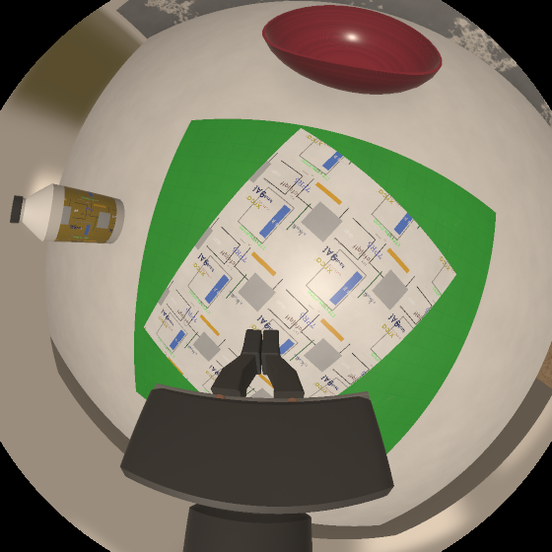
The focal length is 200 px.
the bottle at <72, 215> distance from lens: 13.4 centimeters
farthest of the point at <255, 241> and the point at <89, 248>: the point at <89, 248>
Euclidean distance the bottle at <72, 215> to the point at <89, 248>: 15.1 centimeters
